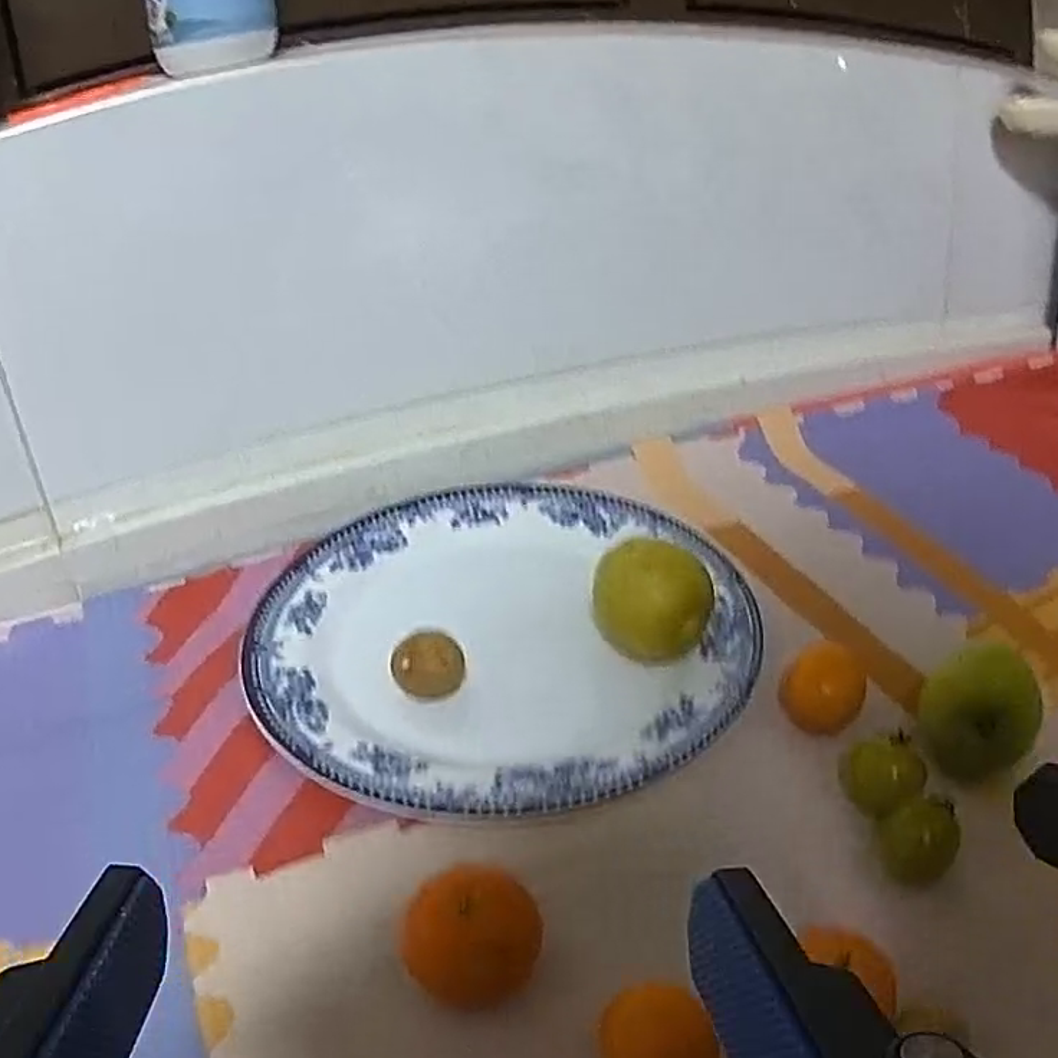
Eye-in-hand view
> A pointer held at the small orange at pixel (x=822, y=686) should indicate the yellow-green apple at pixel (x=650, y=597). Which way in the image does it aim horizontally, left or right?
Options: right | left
left
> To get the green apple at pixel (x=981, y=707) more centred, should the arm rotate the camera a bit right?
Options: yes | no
yes
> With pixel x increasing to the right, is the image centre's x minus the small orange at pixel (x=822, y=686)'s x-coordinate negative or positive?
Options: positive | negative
negative
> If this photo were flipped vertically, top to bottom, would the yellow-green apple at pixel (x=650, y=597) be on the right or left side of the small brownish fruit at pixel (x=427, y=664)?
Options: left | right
right
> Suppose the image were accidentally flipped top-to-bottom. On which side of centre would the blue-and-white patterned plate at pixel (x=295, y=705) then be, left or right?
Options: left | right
left
